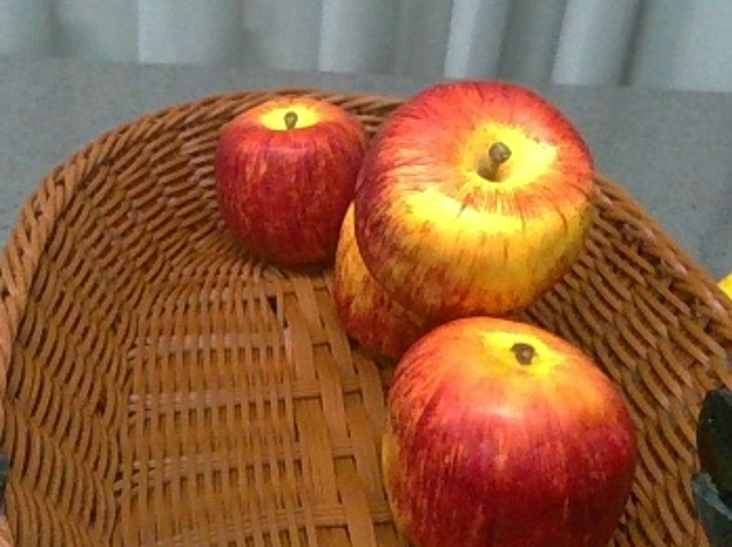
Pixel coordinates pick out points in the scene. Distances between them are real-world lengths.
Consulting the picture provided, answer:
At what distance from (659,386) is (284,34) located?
463 mm

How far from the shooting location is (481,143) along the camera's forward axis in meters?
0.25

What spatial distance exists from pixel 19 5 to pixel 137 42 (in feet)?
0.31

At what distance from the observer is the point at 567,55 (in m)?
0.67

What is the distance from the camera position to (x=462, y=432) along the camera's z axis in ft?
0.73

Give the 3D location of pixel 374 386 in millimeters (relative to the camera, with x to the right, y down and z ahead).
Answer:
(2, 42, 320)

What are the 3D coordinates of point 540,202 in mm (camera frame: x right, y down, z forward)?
(48, -20, 242)

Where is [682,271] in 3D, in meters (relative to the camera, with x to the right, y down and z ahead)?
(0.109, -0.001, 0.306)

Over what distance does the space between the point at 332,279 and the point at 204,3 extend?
0.34 m

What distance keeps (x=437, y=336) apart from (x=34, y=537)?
0.395 ft

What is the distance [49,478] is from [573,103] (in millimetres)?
507

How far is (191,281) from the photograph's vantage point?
361 millimetres

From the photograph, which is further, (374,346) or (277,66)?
(277,66)

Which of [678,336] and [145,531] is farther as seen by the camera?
[678,336]

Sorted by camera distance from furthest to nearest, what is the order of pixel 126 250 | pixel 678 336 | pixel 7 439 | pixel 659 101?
pixel 659 101, pixel 126 250, pixel 678 336, pixel 7 439

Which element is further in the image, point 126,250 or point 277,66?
point 277,66

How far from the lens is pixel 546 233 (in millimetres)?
241

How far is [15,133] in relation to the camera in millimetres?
501

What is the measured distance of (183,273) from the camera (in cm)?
36.6

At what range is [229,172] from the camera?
345 millimetres

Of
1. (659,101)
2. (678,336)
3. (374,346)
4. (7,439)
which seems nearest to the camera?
(7,439)

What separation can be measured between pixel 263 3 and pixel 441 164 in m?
0.46

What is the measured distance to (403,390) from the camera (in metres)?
0.24
